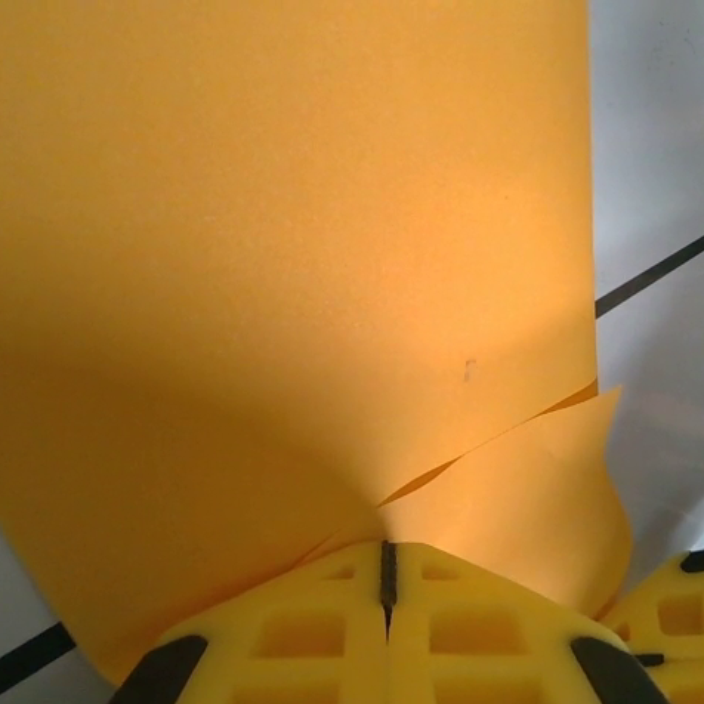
1. How far left/right must the TCP travel to sit in line with the thin orange-yellow paper at (252, 258), in centimeters? Tell me briefly.
1.7 centimetres left, more or less.
